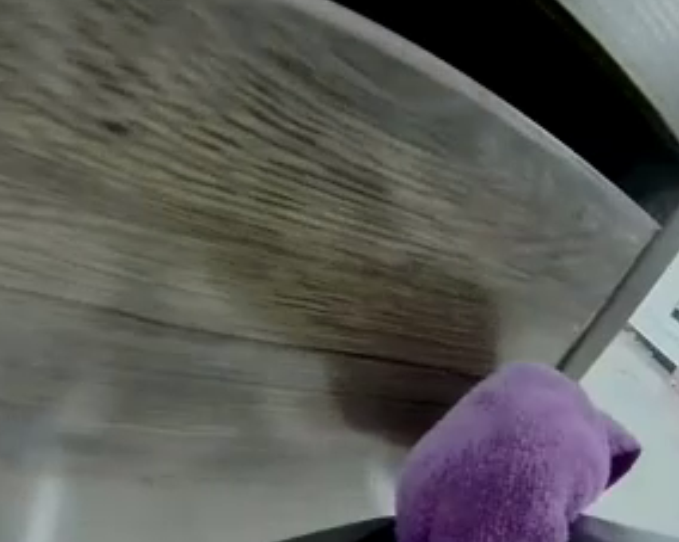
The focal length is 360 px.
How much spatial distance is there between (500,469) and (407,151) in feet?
0.23

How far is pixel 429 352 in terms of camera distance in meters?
0.10

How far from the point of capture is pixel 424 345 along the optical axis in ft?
0.33

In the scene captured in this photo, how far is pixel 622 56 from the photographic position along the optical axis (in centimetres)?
6.4

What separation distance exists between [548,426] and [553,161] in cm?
6.5

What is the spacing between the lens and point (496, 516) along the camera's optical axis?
5.4 centimetres

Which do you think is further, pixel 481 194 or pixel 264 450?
pixel 264 450

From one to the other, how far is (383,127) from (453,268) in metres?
0.04

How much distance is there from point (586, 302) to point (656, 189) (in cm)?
4.6

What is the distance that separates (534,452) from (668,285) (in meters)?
3.84

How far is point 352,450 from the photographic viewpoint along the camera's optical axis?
11.7cm

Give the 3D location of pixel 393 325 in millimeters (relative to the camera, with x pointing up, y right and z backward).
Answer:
(-14, 14, -94)

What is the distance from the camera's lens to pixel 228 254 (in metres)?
0.08

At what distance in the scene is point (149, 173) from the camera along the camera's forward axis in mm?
70

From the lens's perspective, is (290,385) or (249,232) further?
(290,385)

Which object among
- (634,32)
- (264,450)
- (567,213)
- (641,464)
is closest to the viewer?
(634,32)

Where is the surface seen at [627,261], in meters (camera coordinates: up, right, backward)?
(0.007, 0.094, -0.096)

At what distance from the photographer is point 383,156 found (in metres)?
0.07

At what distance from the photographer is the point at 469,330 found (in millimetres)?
99

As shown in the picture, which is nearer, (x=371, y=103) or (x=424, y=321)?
(x=371, y=103)

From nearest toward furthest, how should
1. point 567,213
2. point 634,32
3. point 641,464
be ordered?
point 634,32, point 567,213, point 641,464

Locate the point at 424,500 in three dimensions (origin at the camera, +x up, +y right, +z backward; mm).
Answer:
(-50, 16, -68)
